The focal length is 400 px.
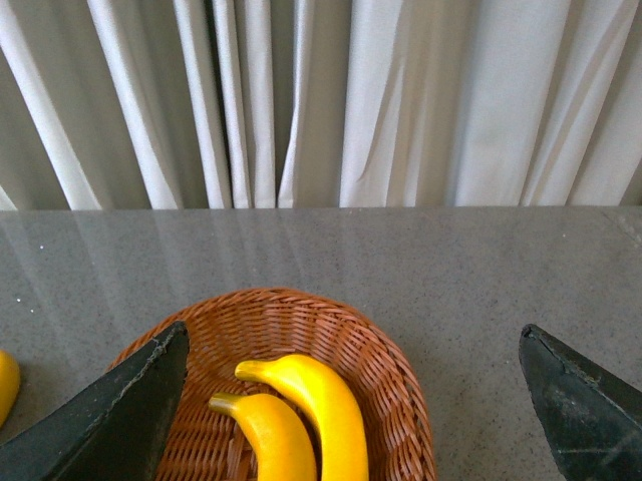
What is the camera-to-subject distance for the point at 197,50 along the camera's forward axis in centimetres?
52.0

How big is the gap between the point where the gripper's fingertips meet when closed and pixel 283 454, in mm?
198

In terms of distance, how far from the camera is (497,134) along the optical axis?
568 millimetres

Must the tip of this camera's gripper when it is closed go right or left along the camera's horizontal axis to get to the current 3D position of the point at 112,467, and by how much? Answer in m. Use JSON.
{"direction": "left", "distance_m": 0.044}

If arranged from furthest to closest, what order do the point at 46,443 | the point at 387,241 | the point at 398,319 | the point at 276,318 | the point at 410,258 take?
the point at 387,241 > the point at 410,258 > the point at 398,319 > the point at 276,318 > the point at 46,443

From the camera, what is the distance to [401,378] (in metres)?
0.291

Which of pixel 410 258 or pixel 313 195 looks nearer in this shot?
pixel 410 258

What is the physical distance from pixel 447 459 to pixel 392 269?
24.6 centimetres

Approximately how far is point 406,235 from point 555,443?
0.496 metres

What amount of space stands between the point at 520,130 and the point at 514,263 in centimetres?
19.1

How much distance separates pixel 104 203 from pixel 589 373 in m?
0.721

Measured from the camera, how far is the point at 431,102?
1.813ft

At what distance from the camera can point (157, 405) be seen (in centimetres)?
8.3

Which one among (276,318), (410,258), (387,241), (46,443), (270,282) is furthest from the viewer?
(387,241)

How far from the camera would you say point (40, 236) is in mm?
591

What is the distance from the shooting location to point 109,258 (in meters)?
0.542

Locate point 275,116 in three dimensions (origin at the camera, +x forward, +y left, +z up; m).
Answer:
(0.575, 0.065, 0.185)

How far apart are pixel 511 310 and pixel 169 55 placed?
1.823 feet

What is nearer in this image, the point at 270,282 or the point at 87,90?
the point at 270,282

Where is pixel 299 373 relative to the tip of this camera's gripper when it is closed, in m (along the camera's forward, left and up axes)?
(0.214, 0.025, -0.079)

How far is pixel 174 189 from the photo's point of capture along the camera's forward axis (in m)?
0.644

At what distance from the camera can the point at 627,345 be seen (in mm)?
395

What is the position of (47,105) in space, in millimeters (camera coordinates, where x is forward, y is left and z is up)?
(555, 383, 196)

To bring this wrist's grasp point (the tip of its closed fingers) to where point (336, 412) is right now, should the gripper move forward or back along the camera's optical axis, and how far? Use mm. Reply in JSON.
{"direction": "forward", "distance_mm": 181}

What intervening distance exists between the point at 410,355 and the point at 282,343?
12.6cm

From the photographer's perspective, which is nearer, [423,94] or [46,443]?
[46,443]

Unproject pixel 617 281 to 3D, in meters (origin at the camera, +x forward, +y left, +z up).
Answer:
(0.480, -0.360, -0.044)
